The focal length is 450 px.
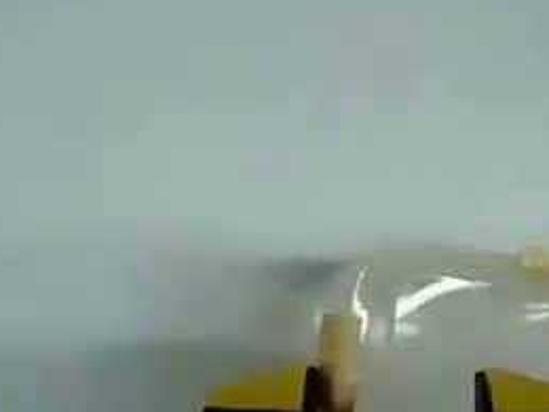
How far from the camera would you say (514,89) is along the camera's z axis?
235 millimetres

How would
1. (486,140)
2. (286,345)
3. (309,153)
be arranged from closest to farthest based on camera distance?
(286,345) < (309,153) < (486,140)

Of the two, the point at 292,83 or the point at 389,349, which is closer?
the point at 389,349

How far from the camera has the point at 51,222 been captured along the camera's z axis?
0.172 metres

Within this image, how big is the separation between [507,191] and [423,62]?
0.280 feet

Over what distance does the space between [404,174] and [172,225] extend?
0.362 feet

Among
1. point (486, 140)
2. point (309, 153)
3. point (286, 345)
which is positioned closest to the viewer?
point (286, 345)

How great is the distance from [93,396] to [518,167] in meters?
0.242

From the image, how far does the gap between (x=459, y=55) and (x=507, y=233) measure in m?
0.106

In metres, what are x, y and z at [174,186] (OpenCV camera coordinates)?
(-0.043, -0.007, 0.186)

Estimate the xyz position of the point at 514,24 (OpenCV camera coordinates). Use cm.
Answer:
(15.6, -12.2, 24.9)

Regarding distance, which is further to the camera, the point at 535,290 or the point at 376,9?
the point at 376,9

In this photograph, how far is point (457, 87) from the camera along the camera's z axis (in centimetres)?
22.6

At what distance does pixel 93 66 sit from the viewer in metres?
0.190

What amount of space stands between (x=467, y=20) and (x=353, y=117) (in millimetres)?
111

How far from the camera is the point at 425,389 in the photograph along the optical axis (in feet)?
0.608

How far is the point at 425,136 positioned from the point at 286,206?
82mm

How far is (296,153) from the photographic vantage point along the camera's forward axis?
0.655 ft

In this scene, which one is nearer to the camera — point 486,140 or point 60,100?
point 60,100

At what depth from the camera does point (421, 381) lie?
0.610 ft

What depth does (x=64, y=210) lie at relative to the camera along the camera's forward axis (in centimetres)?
17.5

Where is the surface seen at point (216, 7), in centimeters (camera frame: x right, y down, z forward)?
(-3.3, -9.7, 20.8)

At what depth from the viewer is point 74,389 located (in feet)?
0.522
